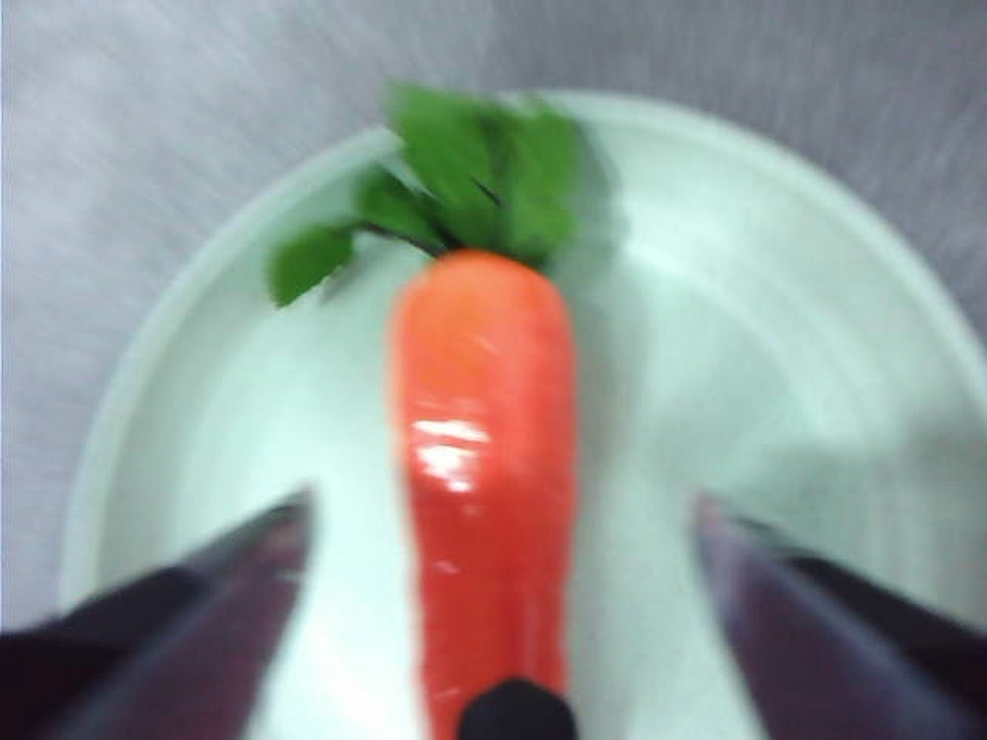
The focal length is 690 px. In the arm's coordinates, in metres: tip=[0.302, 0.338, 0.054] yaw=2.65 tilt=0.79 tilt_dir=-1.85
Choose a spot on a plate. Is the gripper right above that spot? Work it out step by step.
Plate: pixel (776, 361)
Spot straight below the gripper: (505, 502)
Gap right in the picture ≈ 0.058 m
Gap up in the picture ≈ 0.037 m
Picture right, in the arm's axes = (cos(yaw), sin(yaw)) = (cos(2.65), sin(2.65)) = (-0.882, 0.472)
Picture up, in the arm's axes = (-sin(yaw), cos(yaw)) = (-0.472, -0.882)
Move = gap right × picture right + gap up × picture up = 0.058 × (-0.882, 0.472) + 0.037 × (-0.472, -0.882) = (-0.069, -0.005) m
Goal = tip + move = (0.302, 0.338) + (-0.069, -0.005) = (0.233, 0.333) m
Distance to move = √((-0.069)² + (-0.005)²) = 0.069 m
Lined up (within 0.02 m)? 0.069 ≥ 0.02, so no
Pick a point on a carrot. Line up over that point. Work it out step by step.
Carrot: pixel (481, 346)
Spot straight below the gripper: (505, 502)
Gap right in the picture ≈ -0.003 m
Gap up in the picture ≈ 0.029 m
Picture right, in the arm's axes = (cos(yaw), sin(yaw)) = (cos(2.65), sin(2.65)) = (-0.882, 0.472)
Picture up, in the arm's axes = (-sin(yaw), cos(yaw)) = (-0.472, -0.882)
Move = gap right × picture right + gap up × picture up = -0.003 × (-0.882, 0.472) + 0.029 × (-0.472, -0.882) = (-0.011, -0.027) m
Goal = tip + move = (0.302, 0.338) + (-0.011, -0.027) = (0.291, 0.311) m
Distance to move = √((-0.011)² + (-0.027)²) = 0.029 m
Lined up before moving (within 0.02 m)? 0.029 ≥ 0.02, so no
